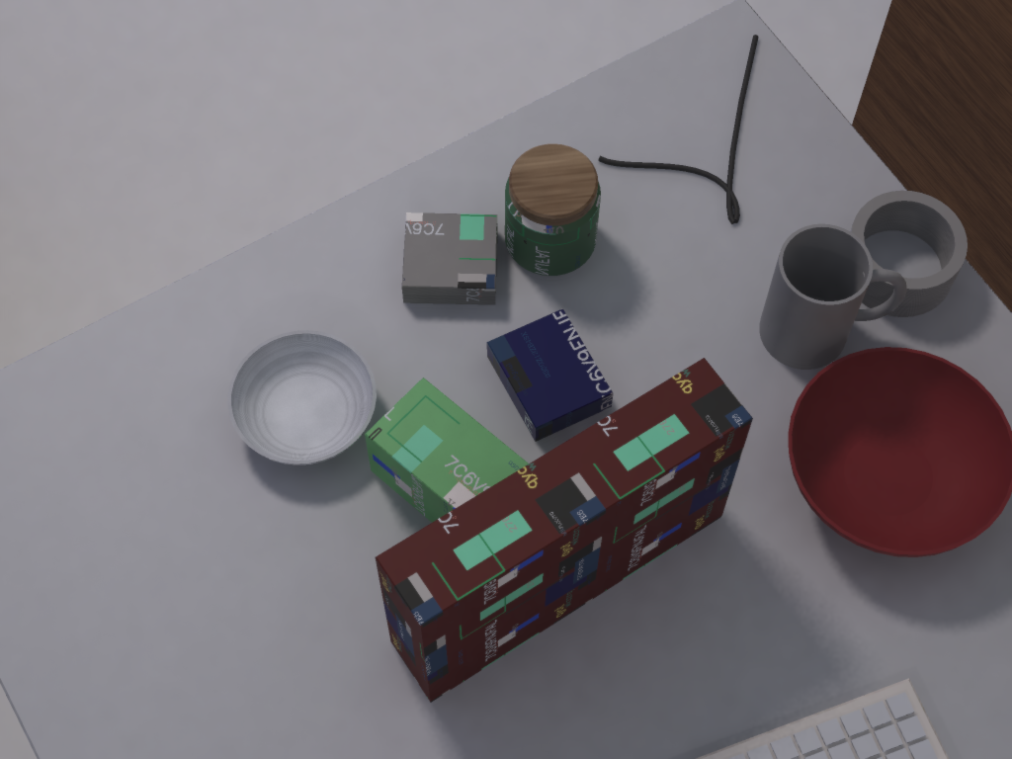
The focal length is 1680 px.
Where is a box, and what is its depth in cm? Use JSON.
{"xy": [549, 375], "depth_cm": 136.8}
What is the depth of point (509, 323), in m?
1.420
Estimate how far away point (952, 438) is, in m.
1.360
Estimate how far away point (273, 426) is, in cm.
137.2
